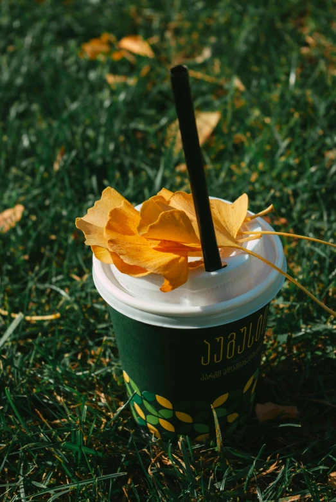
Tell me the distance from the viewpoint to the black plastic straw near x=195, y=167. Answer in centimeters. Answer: 37.3 cm
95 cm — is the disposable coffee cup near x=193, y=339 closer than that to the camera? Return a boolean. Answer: true
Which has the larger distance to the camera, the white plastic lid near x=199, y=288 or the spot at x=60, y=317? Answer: the spot at x=60, y=317
